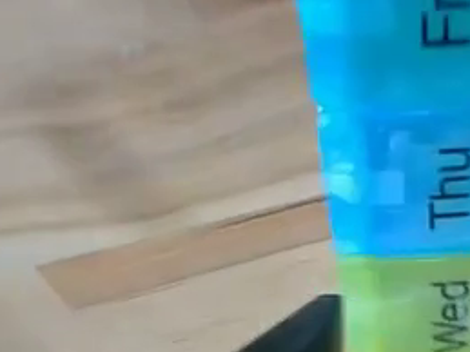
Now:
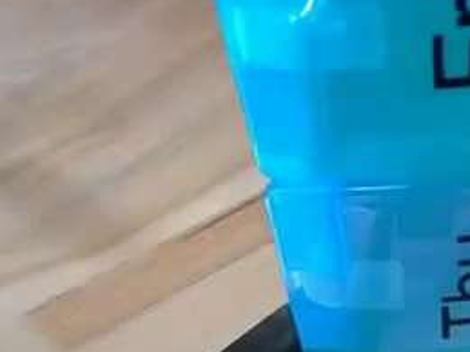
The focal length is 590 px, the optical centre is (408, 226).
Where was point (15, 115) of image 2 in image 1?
[98, 79]
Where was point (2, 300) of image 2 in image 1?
[23, 248]
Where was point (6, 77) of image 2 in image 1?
[101, 43]
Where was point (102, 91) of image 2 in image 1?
[187, 76]
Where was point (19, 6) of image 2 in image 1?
out of view
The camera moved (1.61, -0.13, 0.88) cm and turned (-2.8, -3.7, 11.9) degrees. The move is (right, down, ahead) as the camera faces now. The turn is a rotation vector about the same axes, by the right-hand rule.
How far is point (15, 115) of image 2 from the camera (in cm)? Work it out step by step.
Match in image 1: (98, 79)
Lens distortion: too large to triangulate
Depth ≈ 11.8 cm
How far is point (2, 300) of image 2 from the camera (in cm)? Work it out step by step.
Match in image 1: (23, 248)
Lens distortion: too large to triangulate
Depth ≈ 14.7 cm
